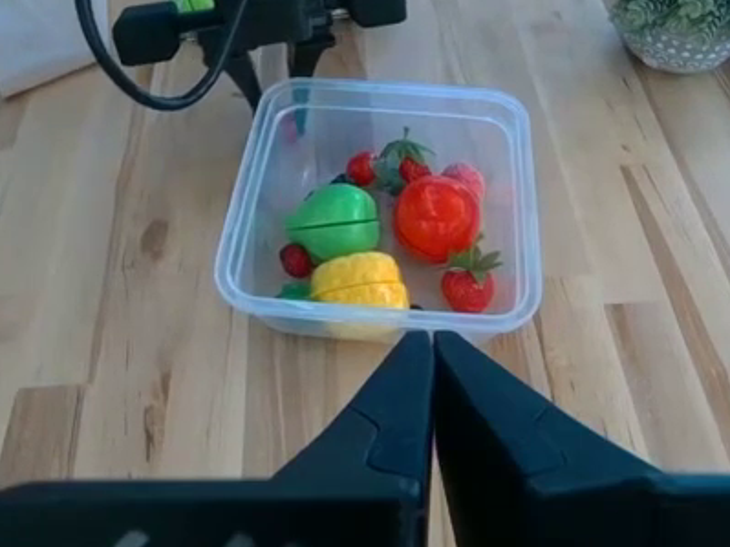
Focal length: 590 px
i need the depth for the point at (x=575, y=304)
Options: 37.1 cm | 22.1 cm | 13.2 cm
37.1 cm
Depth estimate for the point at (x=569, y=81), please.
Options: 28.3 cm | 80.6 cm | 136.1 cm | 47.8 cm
47.8 cm
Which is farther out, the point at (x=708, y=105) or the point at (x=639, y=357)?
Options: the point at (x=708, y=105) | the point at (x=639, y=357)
the point at (x=708, y=105)
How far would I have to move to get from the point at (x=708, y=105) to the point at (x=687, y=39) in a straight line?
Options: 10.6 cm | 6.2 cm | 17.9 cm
6.2 cm
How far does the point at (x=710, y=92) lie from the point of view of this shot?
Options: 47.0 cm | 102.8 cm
47.0 cm
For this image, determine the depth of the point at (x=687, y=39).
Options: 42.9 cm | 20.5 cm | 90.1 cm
42.9 cm
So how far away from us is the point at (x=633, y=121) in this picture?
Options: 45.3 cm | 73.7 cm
45.3 cm
